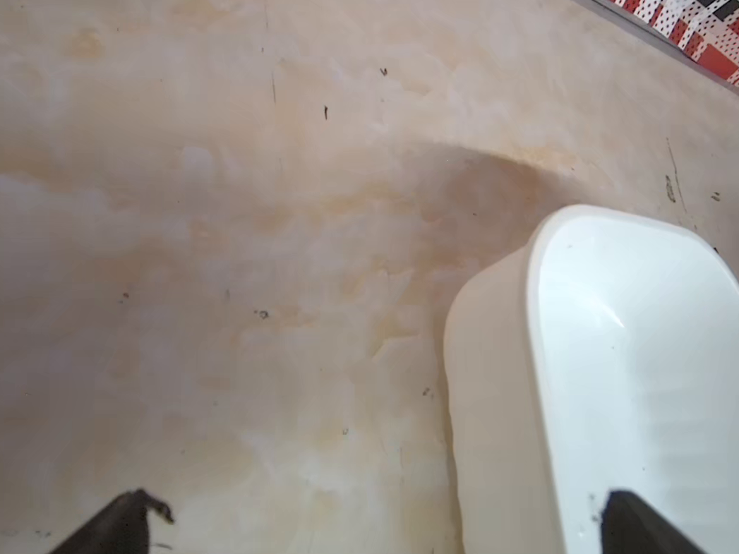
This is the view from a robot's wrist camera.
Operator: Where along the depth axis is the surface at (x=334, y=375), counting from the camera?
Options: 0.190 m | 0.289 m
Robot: 0.190 m
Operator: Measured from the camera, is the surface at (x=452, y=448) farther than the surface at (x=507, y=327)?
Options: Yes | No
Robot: Yes
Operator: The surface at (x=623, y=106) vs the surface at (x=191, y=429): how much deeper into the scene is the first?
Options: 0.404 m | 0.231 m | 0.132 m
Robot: 0.231 m
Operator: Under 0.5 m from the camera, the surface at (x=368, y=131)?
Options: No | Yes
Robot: Yes
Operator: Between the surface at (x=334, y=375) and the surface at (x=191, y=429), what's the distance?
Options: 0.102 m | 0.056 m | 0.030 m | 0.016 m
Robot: 0.056 m
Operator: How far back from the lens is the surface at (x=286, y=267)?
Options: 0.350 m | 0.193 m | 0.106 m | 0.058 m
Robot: 0.193 m
